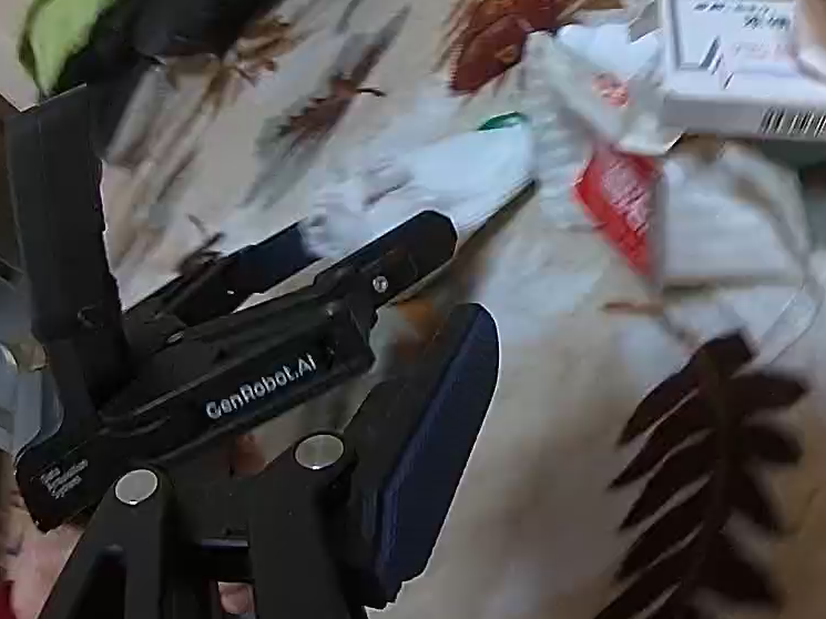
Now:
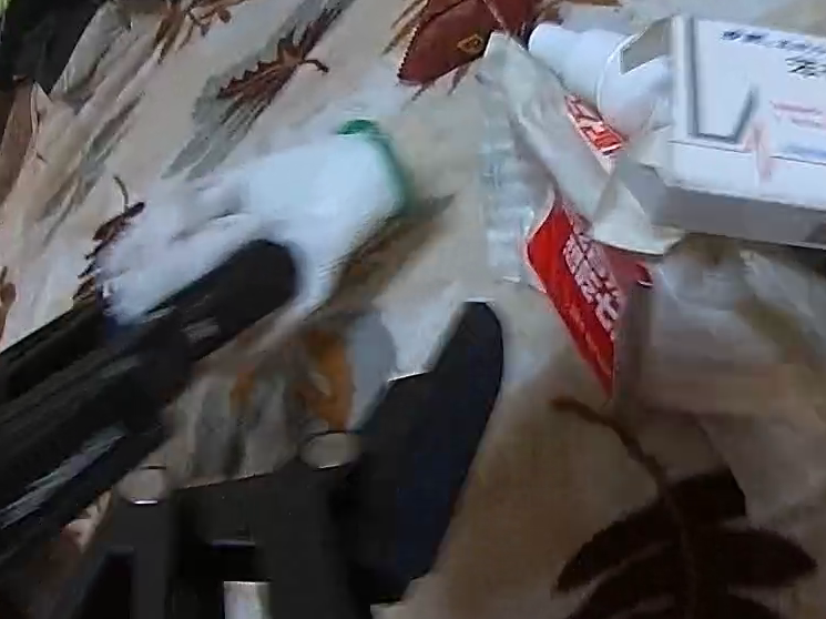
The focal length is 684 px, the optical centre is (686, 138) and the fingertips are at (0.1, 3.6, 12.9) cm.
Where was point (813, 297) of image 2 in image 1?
[782, 181]
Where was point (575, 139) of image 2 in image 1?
[602, 100]
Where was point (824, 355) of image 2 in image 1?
[793, 222]
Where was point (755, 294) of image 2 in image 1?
[738, 179]
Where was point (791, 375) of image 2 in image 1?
[770, 236]
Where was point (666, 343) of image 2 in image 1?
[679, 223]
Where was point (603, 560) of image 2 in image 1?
[653, 414]
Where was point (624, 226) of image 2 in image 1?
[639, 140]
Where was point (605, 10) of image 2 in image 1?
[614, 12]
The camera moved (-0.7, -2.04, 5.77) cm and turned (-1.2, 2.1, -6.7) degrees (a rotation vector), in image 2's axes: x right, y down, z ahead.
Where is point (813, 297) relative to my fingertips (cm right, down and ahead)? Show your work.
Same point in image 1: (782, 181)
Lens distortion: small
Corrected for the turn = (782, 181) rotated by (1.2, -2.1, 6.7) degrees = (752, 176)
Parallax in y = 176 - 297 = -121 px
Pixels from centre = 176 - 138 = 38 px
Depth = (focal length * move down - pixels from centre * move ahead) / parallax = (684 * (-2.04) - 38 * 5.77) / (-121) = (-1395.36 - 219.26) / (-121) = -1614.62 / (-121) = 13.3 cm
Right of the camera = (x - centre x) * depth / focal length = (813 - 686) * 13.3 / 684 = 2.5 cm
Down from the camera = (y - centre y) * depth / focal length = (297 - 138) * 13.3 / 684 = 3.1 cm
From the fingertips = (right, down, depth) - fingertips = (2.5, 3.1, 13.3) - (0.1, 3.6, 12.9) = (2.4, -0.5, 0.4) cm
Between the fingers? maybe
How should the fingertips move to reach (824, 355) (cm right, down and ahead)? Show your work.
Same point in image 1: (793, 222)
Lens distortion: small
Corrected for the turn = (793, 222) rotated by (1.2, -2.1, 6.7) degrees = (758, 218)
Parallax in y = 218 - 355 = -137 px
Pixels from centre = 218 - 138 = 80 px
Depth = (focal length * move down - pixels from centre * move ahead) / parallax = (684 * (-2.04) - 80 * 5.77) / (-137) = (-1395.36 - 461.6) / (-137) = -1856.96 / (-137) = 13.6 cm
Right of the camera: about 2.9 cm
Down from the camera: about 4.5 cm
From the fingertips = (right, down, depth) - fingertips = (2.9, 4.5, 13.6) - (0.1, 3.6, 12.9) = (2.8, 0.9, 0.7) cm
Between the fingers? maybe
